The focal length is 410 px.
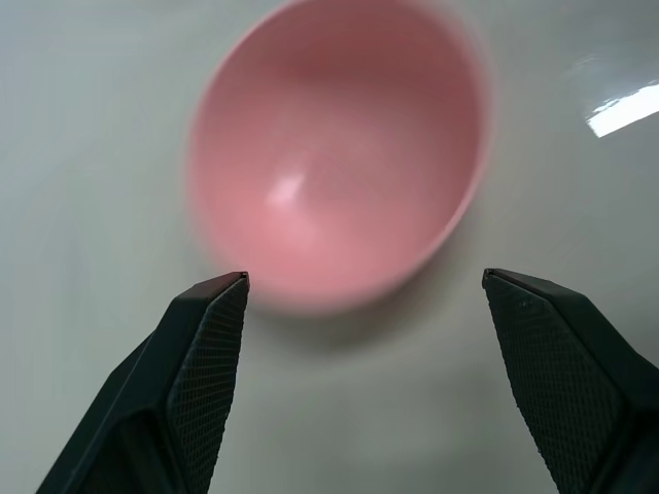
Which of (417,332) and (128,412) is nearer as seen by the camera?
(128,412)

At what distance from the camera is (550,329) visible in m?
0.07

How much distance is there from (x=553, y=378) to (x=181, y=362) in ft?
0.21

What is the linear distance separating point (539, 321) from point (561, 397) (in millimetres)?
14

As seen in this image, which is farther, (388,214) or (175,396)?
(388,214)

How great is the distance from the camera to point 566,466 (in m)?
0.07

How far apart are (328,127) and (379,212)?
0.178 feet

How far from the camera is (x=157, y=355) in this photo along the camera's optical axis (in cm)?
6.5

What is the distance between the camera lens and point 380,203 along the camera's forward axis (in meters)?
0.20

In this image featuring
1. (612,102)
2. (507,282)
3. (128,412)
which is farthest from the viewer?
(612,102)

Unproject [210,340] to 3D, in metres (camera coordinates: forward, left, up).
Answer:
(0.074, 0.022, -0.017)

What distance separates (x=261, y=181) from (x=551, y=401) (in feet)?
0.56

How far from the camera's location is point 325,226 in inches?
8.16

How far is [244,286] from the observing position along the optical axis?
3.91 inches

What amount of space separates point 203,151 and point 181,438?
164 millimetres

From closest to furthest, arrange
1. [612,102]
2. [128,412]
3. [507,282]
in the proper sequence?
[128,412] < [507,282] < [612,102]

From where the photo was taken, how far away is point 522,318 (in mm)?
85

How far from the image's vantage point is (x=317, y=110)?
211mm

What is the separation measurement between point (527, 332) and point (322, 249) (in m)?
0.13

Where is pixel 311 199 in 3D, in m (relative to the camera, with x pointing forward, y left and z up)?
(0.213, 0.009, 0.026)

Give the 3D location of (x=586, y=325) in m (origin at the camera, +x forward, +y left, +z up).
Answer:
(0.069, -0.044, -0.013)

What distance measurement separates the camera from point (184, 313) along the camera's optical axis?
0.241 feet

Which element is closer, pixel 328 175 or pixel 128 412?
pixel 128 412
